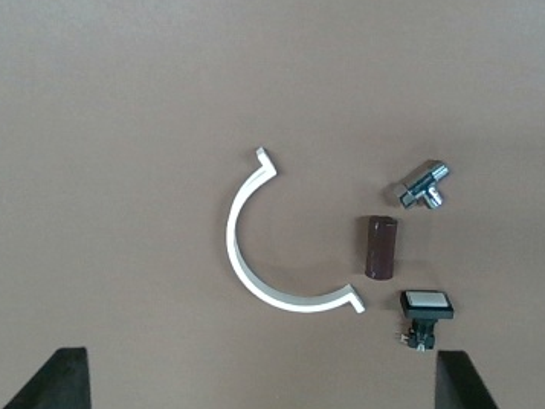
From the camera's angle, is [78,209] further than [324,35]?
Yes

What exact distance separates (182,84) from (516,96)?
33.8 centimetres

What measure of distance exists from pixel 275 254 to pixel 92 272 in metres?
0.19

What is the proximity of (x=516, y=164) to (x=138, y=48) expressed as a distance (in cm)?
40.2

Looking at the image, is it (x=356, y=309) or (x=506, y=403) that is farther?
(x=506, y=403)

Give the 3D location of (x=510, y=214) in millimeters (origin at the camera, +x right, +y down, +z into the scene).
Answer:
(253, 10, 618)

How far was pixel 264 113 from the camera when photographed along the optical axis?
589 millimetres

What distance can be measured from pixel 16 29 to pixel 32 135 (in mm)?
103

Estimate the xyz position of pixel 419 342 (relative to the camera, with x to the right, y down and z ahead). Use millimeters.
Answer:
(157, 146, 635)

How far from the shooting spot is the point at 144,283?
2.092ft

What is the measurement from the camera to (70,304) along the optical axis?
644 mm

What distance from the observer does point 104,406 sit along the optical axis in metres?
0.68

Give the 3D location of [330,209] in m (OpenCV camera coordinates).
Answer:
(0.061, 0.005, 0.616)

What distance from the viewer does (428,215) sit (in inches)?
24.34

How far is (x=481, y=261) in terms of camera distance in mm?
632

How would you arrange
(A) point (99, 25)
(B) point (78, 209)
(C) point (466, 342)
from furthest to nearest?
(C) point (466, 342) > (B) point (78, 209) > (A) point (99, 25)

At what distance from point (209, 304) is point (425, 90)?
0.32 meters

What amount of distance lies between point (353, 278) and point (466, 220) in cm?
13.4

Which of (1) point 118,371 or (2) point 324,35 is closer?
(2) point 324,35

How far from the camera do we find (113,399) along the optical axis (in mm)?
674

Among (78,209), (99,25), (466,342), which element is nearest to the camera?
(99,25)

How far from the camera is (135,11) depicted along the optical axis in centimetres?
56.3

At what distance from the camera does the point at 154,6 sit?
0.56 m
